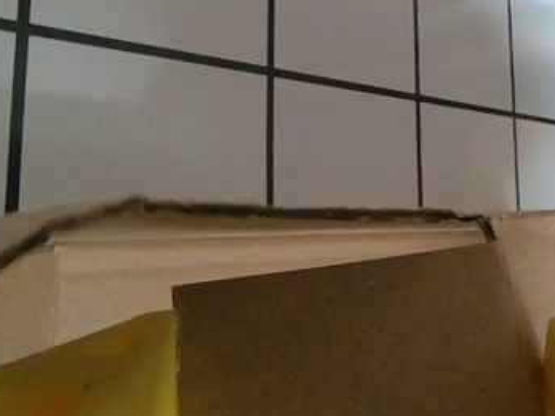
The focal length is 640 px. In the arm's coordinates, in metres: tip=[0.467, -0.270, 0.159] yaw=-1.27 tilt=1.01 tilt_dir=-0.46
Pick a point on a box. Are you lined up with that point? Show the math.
Box: at (381, 375)
Going straight down, the gripper lands at: (367, 349)
Offset right in the image: about -0.007 m (measured parallel to the ground, though from here the point appears right of the landing spot)
Offset up in the image: about -0.002 m
Image right, in the arm's axes = (cos(yaw), sin(yaw)) = (cos(-1.27), sin(-1.27)) = (0.296, -0.955)
Image up, in the arm's axes = (-sin(yaw), cos(yaw)) = (0.955, 0.296)
Move = offset right * image right + offset up * image up = -0.007 * (0.296, -0.955) + (-0.002) * (0.955, 0.296) = (-0.004, 0.006) m
New position = tip + move = (0.467, -0.270) + (-0.004, 0.006) = (0.463, -0.264) m
Length of the move = sqrt((-0.004)^2 + 0.006^2) = 0.007 m
Lined up (within 0.02 m)? 0.007 < 0.02, so yes
